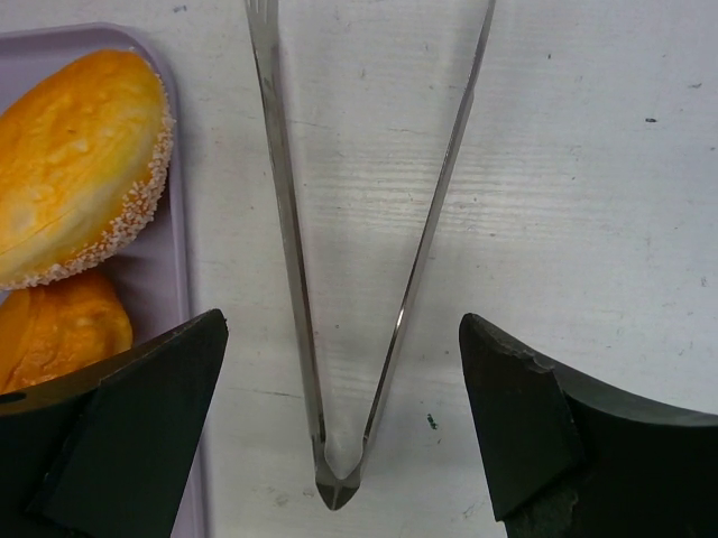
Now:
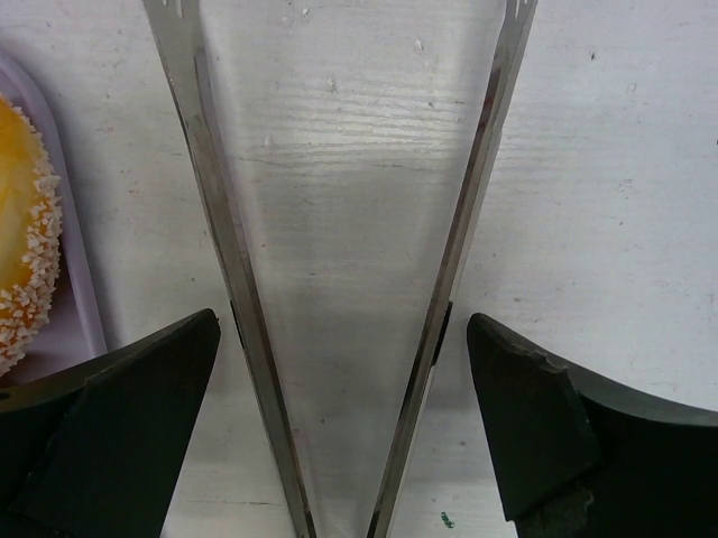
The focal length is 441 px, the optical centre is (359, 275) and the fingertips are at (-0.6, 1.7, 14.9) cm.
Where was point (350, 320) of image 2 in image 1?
[364, 246]
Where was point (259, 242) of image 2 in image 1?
[302, 182]
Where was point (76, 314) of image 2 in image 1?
[170, 229]
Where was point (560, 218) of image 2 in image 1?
[525, 172]
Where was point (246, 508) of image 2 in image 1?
[271, 398]
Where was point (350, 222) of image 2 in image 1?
[369, 170]
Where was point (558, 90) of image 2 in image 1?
[522, 79]
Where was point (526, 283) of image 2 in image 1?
[499, 222]
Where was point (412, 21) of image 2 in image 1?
[420, 31]
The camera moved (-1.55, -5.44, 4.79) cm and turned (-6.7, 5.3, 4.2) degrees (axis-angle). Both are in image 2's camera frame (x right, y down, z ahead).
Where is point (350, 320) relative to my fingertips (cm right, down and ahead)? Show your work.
Same point in image 1: (364, 246)
Lens distortion: small
Without the rotation = (364, 246) rotated by (6.7, -5.3, -4.2) degrees = (319, 195)
Parallax in y = 195 - 320 = -125 px
Pixels from centre = 195 - 275 = -80 px
Depth = (focal length · move down - pixels from centre · move ahead) / parallax = (441 · (-5.44) - (-80) · 4.79) / (-125) = (-2399.04 - (-383.2)) / (-125) = -2015.84 / (-125) = 16.1 cm
Right of the camera = (x - centre x) · depth / focal length = (350 - 359) · 16.1 / 441 = -0.3 cm
Down from the camera = (y - centre y) · depth / focal length = (320 - 275) · 16.1 / 441 = 1.6 cm
Offset = (right, down, depth) - fingertips = (-0.3, 1.6, 16.1) - (-0.6, 1.7, 14.9) = (0.3, -0.1, 1.2) cm
If I closed now, would that point be between the fingertips? maybe
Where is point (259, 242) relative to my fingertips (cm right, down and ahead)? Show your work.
Same point in image 1: (302, 182)
Lens distortion: small
Without the rotation = (302, 182) rotated by (6.7, -5.3, -4.2) degrees = (248, 131)
Parallax in y = 131 - 242 = -111 px
Pixels from centre = 131 - 275 = -144 px
Depth = (focal length · move down - pixels from centre · move ahead) / parallax = (441 · (-5.44) - (-144) · 4.79) / (-111) = (-2399.04 - (-689.76)) / (-111) = -1709.28 / (-111) = 15.4 cm
Right of the camera = (x - centre x) · depth / focal length = (259 - 359) · 15.4 / 441 = -3.5 cm
Down from the camera = (y - centre y) · depth / focal length = (242 - 275) · 15.4 / 441 = -1.2 cm
Offset = (right, down, depth) - fingertips = (-3.5, -1.2, 15.4) - (-0.6, 1.7, 14.9) = (-2.9, -2.9, 0.5) cm
If I closed now, would that point be between the fingertips? no
